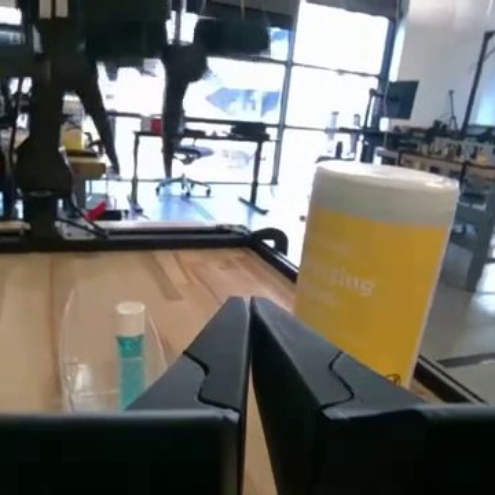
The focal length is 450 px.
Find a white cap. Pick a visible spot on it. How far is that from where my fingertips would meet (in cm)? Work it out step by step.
Where the fingertips would meet: at (257, 320), depth ≈ 10.9 cm
White cap: at (131, 308), depth ≈ 34.8 cm
Ahead = object depth − fingertip depth = 34.8 − 10.9 = 23.9 cm
Right of the fingertips ≈ -7.4 cm
Down from the fingertips ≈ 3.2 cm
Total distance = √(ahead² + right² + down²) = √(23.9² + (-7.4)² + 3.2²) = 25.2 cm
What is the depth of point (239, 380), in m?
0.066
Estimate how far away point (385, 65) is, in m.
5.094
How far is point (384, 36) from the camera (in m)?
5.064
